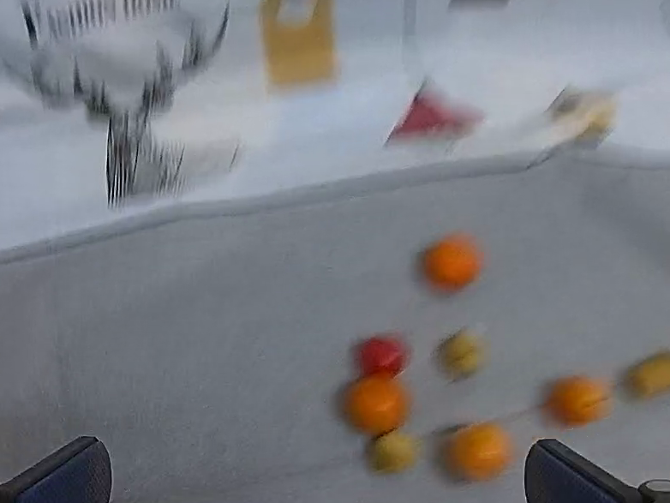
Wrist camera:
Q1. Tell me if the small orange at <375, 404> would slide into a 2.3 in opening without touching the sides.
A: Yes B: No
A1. A

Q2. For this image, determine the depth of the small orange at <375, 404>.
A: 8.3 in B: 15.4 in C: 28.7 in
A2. B

